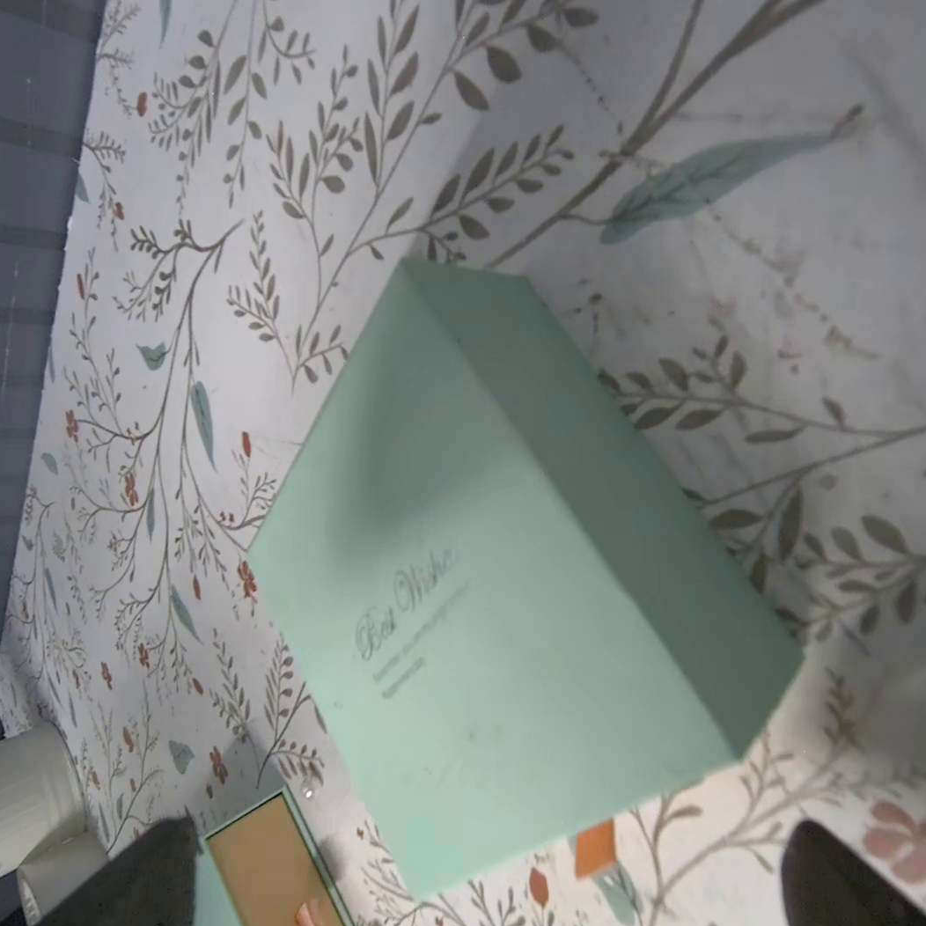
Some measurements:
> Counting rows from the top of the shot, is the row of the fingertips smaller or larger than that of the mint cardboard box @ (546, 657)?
larger
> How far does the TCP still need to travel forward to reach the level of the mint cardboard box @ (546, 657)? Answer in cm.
1.6
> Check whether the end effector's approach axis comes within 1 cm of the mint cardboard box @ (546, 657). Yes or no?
no
